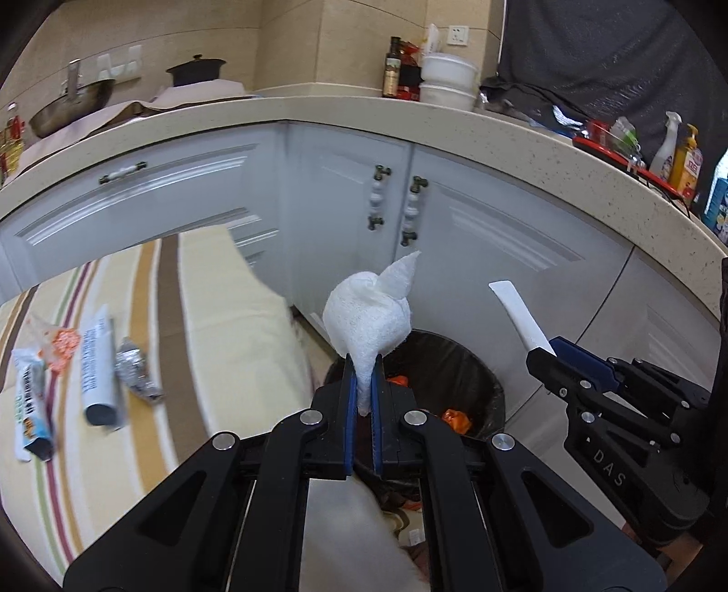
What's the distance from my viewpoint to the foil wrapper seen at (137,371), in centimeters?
14.4 centimeters
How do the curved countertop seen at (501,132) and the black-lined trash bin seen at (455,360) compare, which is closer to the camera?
the curved countertop
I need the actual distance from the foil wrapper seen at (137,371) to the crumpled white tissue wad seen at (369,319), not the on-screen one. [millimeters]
171 millimeters
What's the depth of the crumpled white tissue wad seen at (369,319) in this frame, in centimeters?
11.9 centimeters
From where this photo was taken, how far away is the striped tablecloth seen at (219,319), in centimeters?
21.9 centimeters
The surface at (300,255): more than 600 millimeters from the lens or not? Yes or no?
yes
